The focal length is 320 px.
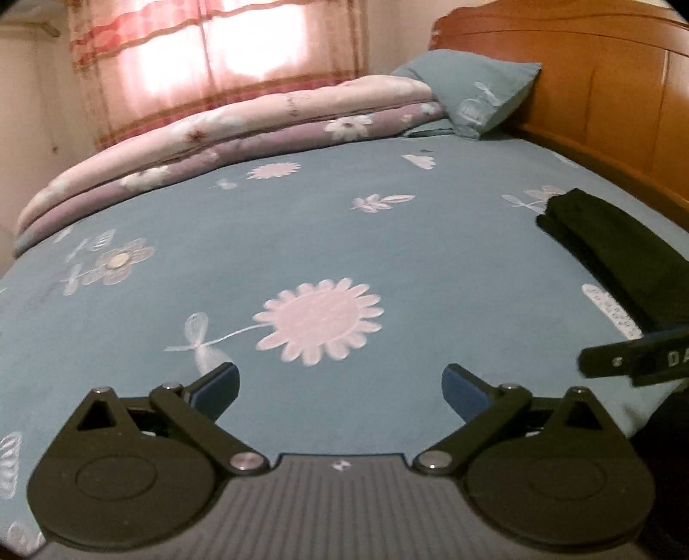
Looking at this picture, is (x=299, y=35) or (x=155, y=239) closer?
(x=155, y=239)

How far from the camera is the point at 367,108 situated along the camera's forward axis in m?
0.986

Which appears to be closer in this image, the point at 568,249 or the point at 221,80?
the point at 568,249

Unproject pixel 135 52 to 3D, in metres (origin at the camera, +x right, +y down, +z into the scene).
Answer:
(-1.546, -1.802, 1.527)

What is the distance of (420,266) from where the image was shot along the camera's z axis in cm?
42.5

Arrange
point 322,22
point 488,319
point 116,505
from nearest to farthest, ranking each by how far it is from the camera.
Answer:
point 116,505
point 488,319
point 322,22

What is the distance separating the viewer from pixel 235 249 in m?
0.516

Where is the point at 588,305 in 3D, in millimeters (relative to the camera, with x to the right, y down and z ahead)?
(323, 18, 327)

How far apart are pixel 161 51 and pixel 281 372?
8.541 ft

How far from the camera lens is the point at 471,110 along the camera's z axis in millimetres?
900

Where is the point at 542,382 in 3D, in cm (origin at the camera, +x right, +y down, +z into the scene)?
(20.1, 9.0, 26.3)

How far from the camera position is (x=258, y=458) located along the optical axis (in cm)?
6.4

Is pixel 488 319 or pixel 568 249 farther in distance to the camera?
pixel 568 249

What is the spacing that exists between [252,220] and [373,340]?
386 mm

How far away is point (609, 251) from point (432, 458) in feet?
1.586

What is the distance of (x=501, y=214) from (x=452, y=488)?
1.872 feet

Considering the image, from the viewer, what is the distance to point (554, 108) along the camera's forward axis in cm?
75.6

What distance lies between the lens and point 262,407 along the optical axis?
0.927 feet

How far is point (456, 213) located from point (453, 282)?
0.204 metres

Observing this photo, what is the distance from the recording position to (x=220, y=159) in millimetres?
951

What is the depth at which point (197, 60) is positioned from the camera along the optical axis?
1738 millimetres

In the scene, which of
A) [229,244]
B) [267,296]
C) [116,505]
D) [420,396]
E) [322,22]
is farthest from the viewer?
[322,22]

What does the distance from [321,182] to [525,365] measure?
597mm
